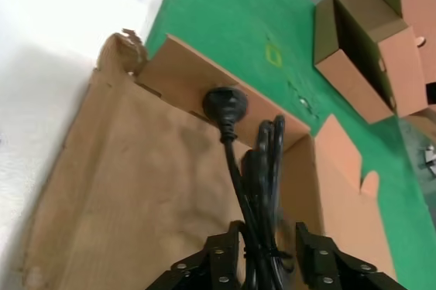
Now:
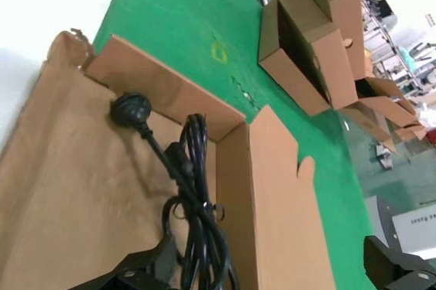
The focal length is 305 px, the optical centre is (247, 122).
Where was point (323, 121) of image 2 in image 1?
[383, 129]
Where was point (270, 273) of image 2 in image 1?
out of view
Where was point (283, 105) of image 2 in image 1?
[341, 112]
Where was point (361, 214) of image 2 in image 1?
[429, 236]
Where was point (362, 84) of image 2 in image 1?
[432, 89]
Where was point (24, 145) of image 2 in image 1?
[71, 170]
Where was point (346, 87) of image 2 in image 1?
[416, 92]
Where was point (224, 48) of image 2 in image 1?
[279, 49]
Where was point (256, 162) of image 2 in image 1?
[323, 182]
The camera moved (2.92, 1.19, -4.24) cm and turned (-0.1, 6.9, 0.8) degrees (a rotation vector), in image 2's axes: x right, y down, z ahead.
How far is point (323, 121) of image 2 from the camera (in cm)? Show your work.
Same point in image 1: (383, 129)
Lens distortion: small
With the camera's turn undone = (383, 129) rotated by (0.1, -6.9, -0.8) degrees = (341, 127)
Shift in x = 341 − 323 = 18 px
Pixels from centre = 341 − 247 = 94 px
Depth = (focal length × move right − pixels from centre × move ahead) / shift = (305 × 2.92 − 94 × (-4.24)) / 18 = (890.6 − (-398.56)) / 18 = 1289.16 / 18 = 71.6 cm
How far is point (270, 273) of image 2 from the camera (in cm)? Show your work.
Same point in image 1: out of view, so can't triangulate
Depth ≈ 29.6 cm
